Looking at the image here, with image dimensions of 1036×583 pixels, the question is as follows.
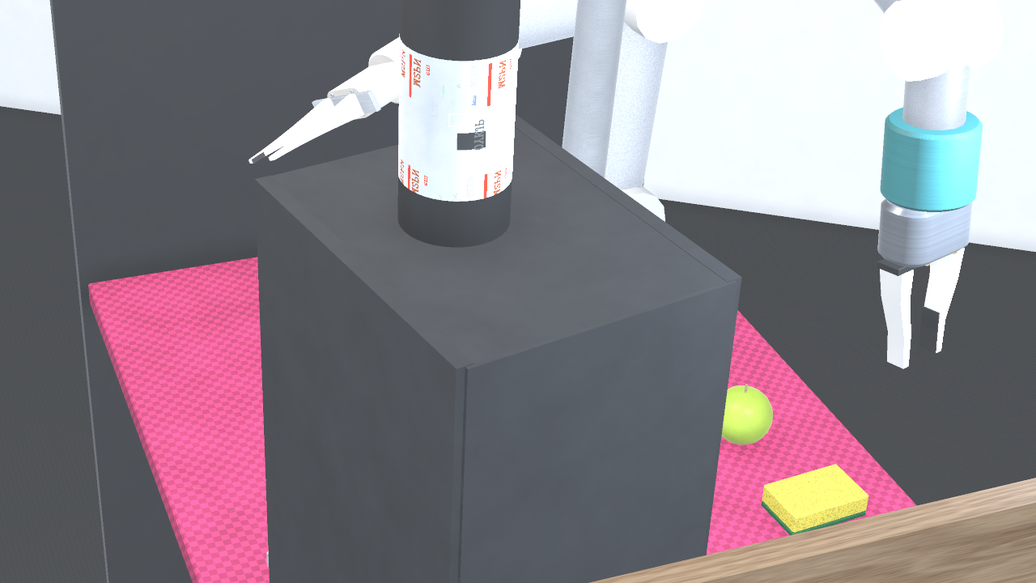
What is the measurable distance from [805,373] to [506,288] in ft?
8.483

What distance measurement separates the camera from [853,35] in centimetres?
414.5

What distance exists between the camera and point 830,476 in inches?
75.57

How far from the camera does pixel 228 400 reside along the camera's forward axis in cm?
203.8

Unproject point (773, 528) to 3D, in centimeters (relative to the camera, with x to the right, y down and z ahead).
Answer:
(26.7, 24.7, 188.6)

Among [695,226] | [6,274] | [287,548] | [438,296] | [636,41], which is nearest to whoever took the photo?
[438,296]

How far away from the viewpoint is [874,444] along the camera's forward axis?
3.628 metres

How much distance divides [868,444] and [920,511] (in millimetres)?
2629

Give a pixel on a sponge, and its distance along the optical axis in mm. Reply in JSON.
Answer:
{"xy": [814, 500], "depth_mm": 1884}

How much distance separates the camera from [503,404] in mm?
1274

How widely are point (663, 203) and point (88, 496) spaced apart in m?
1.690

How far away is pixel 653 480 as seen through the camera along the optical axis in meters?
1.408

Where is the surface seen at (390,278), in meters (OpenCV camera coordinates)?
(-0.094, -0.009, 1.334)

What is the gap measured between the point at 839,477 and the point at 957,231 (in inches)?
21.15

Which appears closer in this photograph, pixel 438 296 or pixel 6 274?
pixel 438 296

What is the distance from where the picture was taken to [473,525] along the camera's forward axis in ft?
4.318

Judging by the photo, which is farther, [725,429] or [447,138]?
[725,429]

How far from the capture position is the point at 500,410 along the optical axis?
127.5cm
